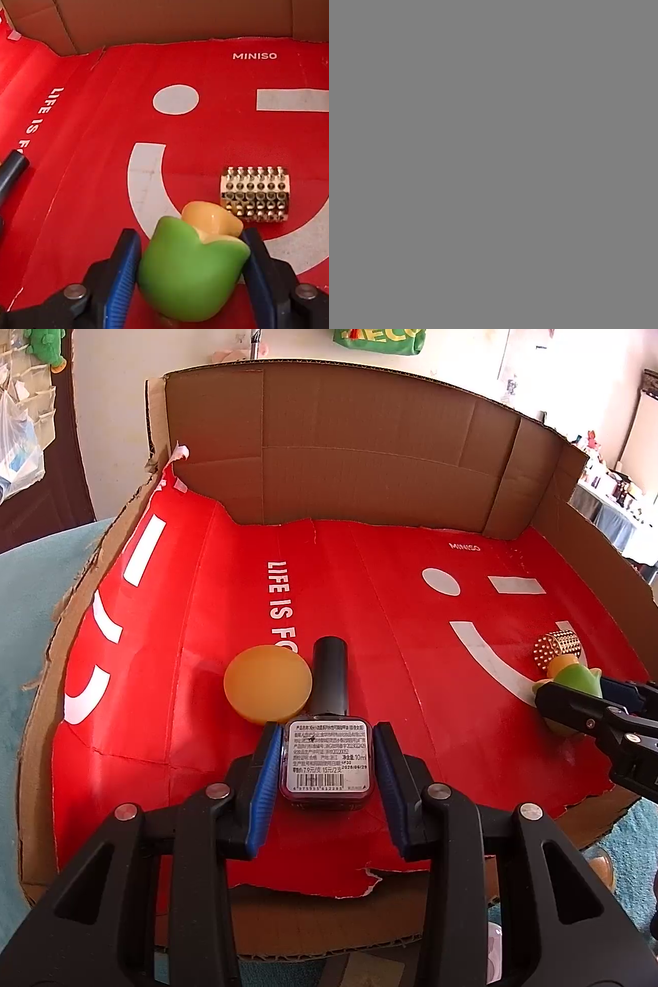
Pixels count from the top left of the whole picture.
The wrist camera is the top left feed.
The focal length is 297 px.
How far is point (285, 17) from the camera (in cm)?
20.9
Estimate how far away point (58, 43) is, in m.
0.272
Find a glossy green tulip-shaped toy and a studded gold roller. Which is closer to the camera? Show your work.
Glossy green tulip-shaped toy: at (187, 272), depth ≈ 9.3 cm
Studded gold roller: at (255, 193), depth ≈ 12.5 cm
Comparison: 9.3 < 12.5
Answer: glossy green tulip-shaped toy
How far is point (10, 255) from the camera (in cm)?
14.8
